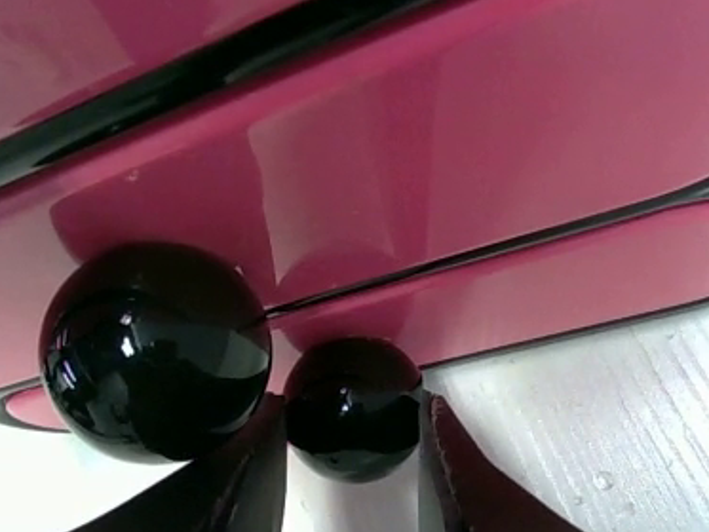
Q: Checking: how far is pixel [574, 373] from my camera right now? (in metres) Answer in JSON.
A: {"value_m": 0.165}
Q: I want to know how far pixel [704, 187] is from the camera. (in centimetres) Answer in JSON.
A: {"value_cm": 10.4}
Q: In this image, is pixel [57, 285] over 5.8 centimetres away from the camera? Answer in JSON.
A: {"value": true}
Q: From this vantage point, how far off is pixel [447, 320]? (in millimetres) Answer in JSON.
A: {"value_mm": 145}
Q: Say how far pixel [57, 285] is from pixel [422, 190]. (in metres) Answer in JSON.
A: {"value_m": 0.056}
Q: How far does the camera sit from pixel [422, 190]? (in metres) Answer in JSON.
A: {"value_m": 0.098}
